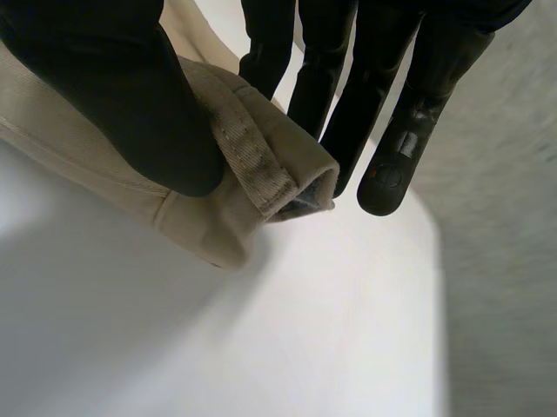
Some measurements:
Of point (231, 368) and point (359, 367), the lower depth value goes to point (231, 368).
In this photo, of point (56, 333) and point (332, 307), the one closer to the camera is point (56, 333).
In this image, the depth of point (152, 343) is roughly 16 centimeters.
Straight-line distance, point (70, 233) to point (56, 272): 2 centimeters.
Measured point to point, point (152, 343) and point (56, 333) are 4 centimeters apart.
